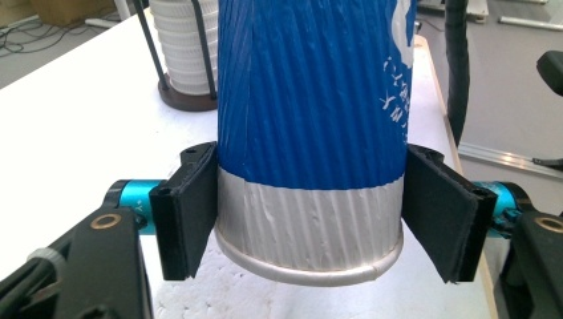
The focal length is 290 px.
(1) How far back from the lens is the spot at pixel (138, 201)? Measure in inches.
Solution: About 3.0 in.
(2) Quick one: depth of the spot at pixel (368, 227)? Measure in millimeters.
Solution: About 74 mm.
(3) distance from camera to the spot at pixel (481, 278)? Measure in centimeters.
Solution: About 20.5 cm.
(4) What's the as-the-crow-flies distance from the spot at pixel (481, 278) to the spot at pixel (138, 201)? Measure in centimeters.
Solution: About 23.4 cm.
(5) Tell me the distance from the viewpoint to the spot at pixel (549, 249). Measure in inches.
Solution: About 2.3 in.
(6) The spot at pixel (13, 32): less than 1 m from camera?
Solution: No.
